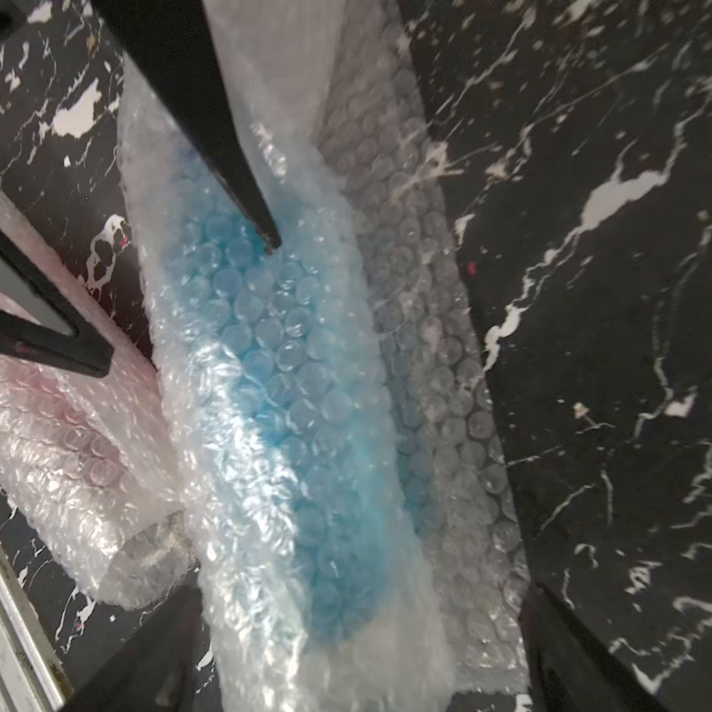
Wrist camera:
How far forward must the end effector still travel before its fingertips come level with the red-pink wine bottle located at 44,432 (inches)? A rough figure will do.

The approach-axis offset between the TCP and the red-pink wine bottle located at 44,432 is 3in.

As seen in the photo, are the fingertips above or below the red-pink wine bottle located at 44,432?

In the photo, the fingertips are below the red-pink wine bottle located at 44,432.

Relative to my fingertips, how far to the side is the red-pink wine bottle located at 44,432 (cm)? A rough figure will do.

For the fingers to line up with the red-pink wine bottle located at 44,432, the hand should shift 12cm left.

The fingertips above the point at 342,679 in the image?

Yes.

